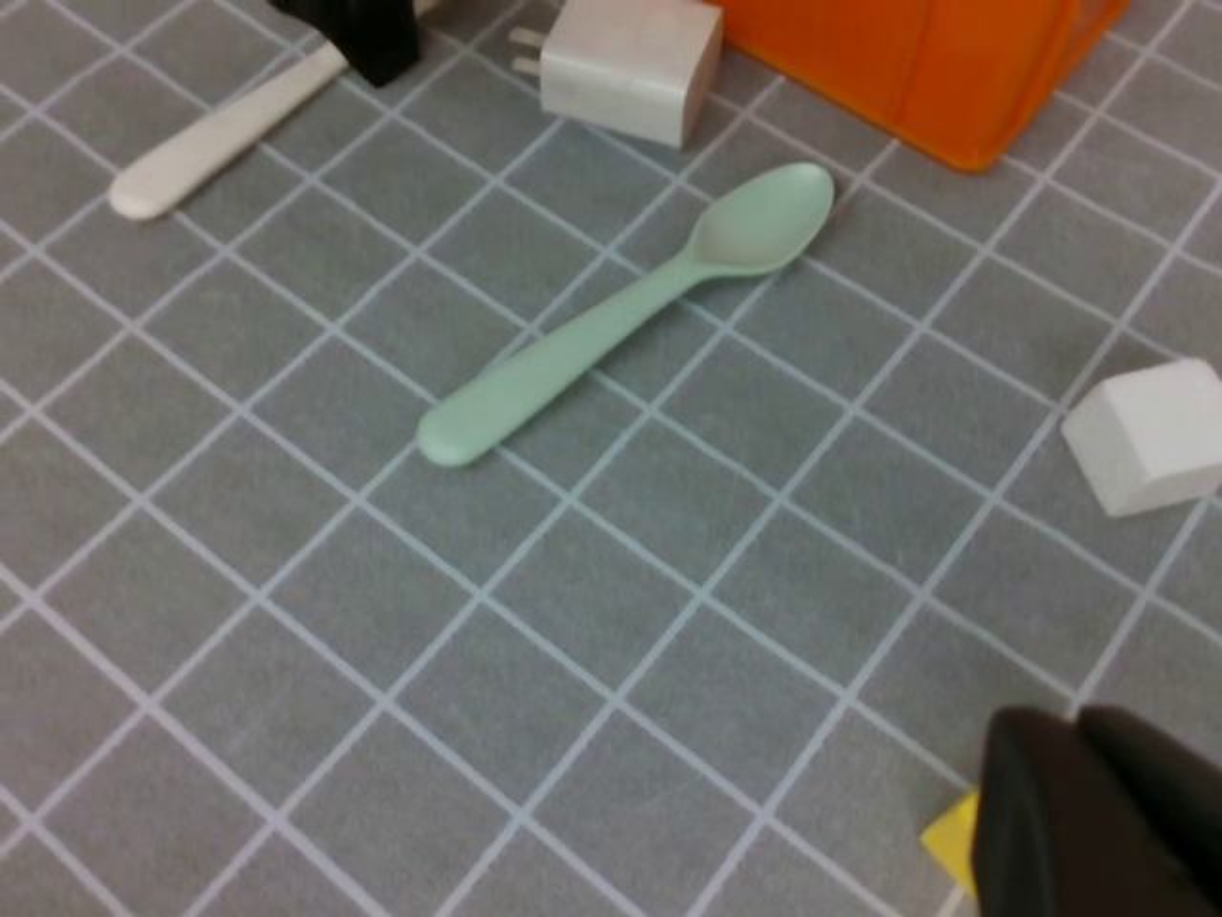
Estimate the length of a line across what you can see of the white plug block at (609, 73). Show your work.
Physical size ≈ 6.4 cm
Endpoints: (535, 73), (715, 73)
Size in the image = 715 - 535 = 180 px
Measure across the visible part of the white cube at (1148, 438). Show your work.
Physical size ≈ 4.1 cm
Endpoints: (1131, 371), (1167, 506)
Size in the image = sqrt((1167 - 1131)^2 + (506 - 371)^2) = 140 px
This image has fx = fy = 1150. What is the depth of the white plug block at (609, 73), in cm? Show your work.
Depth = focal length * physical size / size in the image = 1150 * 6.4 / 180 = 40.9 cm
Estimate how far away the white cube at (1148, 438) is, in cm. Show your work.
Depth = focal length * physical size / size in the image = 1150 * 4.1 / 140 = 33.7 cm
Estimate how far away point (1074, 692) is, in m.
0.322
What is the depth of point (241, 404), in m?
0.360
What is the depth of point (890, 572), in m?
0.338
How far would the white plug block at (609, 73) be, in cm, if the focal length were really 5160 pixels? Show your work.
Depth = focal length * physical size / size in the image = 5160 * 6.4 / 180 = 183.5 cm
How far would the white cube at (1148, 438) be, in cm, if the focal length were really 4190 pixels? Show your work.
Depth = focal length * physical size / size in the image = 4190 * 4.1 / 140 = 122.7 cm
